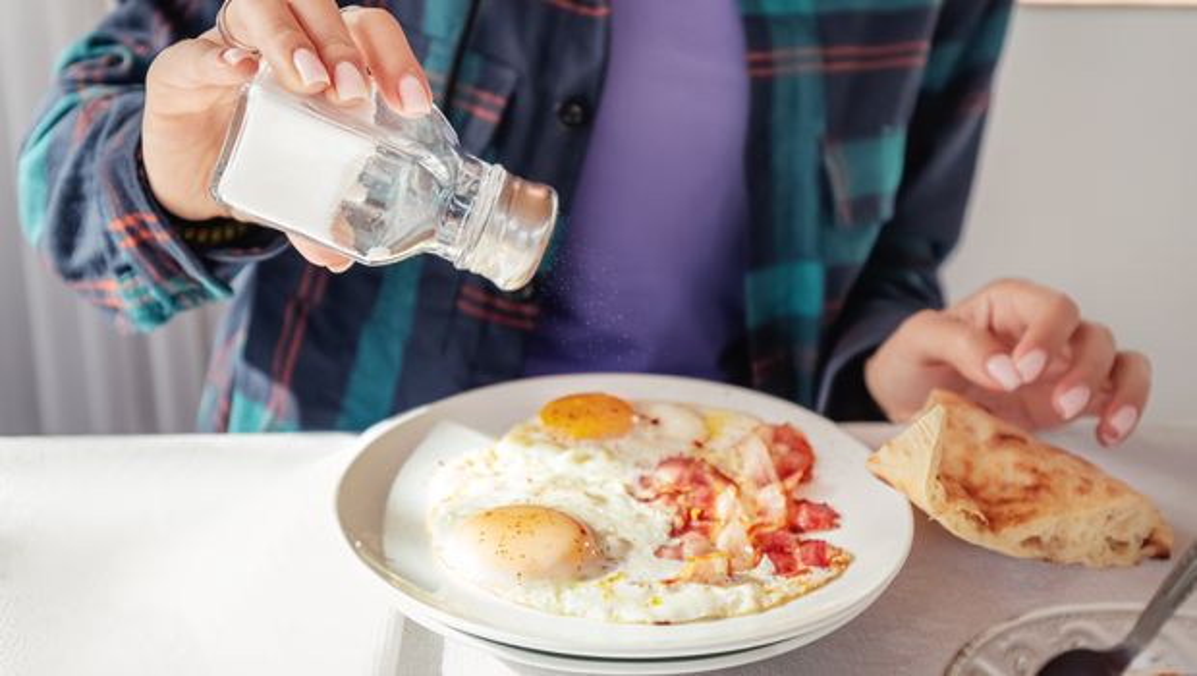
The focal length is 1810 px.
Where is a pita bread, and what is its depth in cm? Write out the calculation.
Location: (1016, 491)
Edges: (892, 441), (1170, 549)
Size in pixels = √((1170 - 892)² + (549 - 441)²) = 298 px
Actual size ≈ 11.5 cm
Distance = focal length · actual size / size in pixels = 1810 · 11.5 / 298 = 69.8 cm
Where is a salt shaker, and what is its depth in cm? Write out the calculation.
Location: (379, 184)
Edges: (228, 138), (549, 238)
Size in pixels = √((549 - 228)² + (238 - 138)²) = 336 px
Actual size ≈ 11.5 cm
Distance = focal length · actual size / size in pixels = 1810 · 11.5 / 336 = 61.9 cm
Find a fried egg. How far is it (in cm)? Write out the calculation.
Location: (599, 514)
Edges: (429, 491), (842, 561)
Size in pixels = √((842 - 429)² + (561 - 491)²) = 419 px
Actual size ≈ 15.5 cm
Distance = focal length · actual size / size in pixels = 1810 · 15.5 / 419 = 67.0 cm
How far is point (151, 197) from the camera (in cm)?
75.8
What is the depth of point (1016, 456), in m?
0.71
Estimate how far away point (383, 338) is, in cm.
91.0
